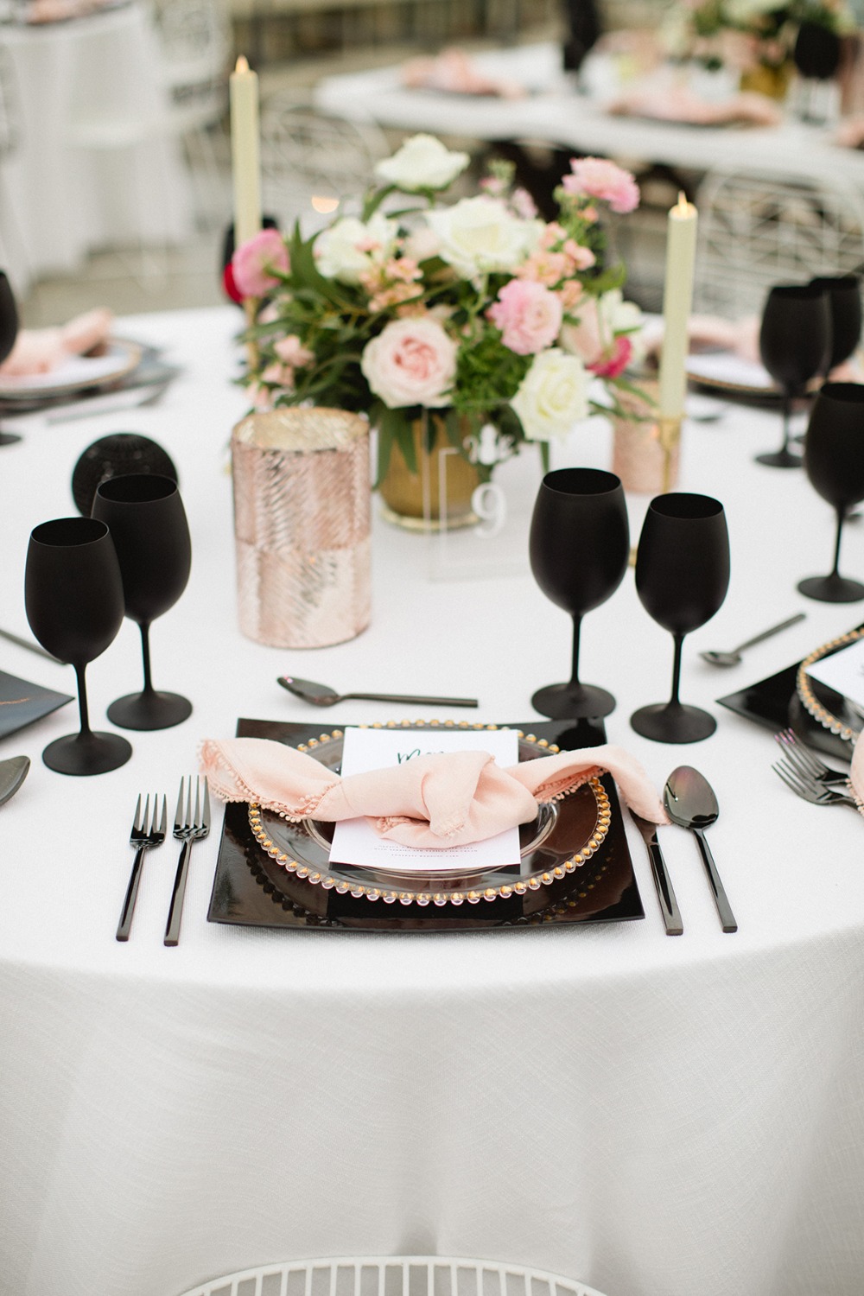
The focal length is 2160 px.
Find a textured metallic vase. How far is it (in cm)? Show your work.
Position in the image: (303, 528)
Endpoints: (301, 411), (303, 647)
Size in pixels = √((303 - 301)² + (647 - 411)²) = 236 px
Physical size ≈ 22.3 cm
Depth = focal length × physical size / size in pixels = 2160 × 22.3 / 236 = 204.1 cm
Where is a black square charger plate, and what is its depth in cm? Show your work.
Position in the image: (336, 910)
Endpoints: (215, 875), (631, 867)
Size in pixels = √((631 - 215)² + (875 - 867)²) = 416 px
Physical size ≈ 31.9 cm
Depth = focal length × physical size / size in pixels = 2160 × 31.9 / 416 = 165.6 cm
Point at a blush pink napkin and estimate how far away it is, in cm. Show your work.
Position in the image: (419, 788)
Endpoints: (212, 784), (656, 796)
Size in pixels = √((656 - 212)² + (796 - 784)²) = 444 px
Physical size ≈ 35.4 cm
Depth = focal length × physical size / size in pixels = 2160 × 35.4 / 444 = 172.2 cm
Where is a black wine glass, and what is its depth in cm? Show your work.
Position in the image: (77, 624)
Endpoints: (66, 517), (90, 771)
Size in pixels = √((90 - 66)² + (771 - 517)²) = 255 px
Physical size ≈ 20.8 cm
Depth = focal length × physical size / size in pixels = 2160 × 20.8 / 255 = 176.2 cm
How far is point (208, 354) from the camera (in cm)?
291.7
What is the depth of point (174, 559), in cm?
186.3
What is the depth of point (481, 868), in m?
1.684
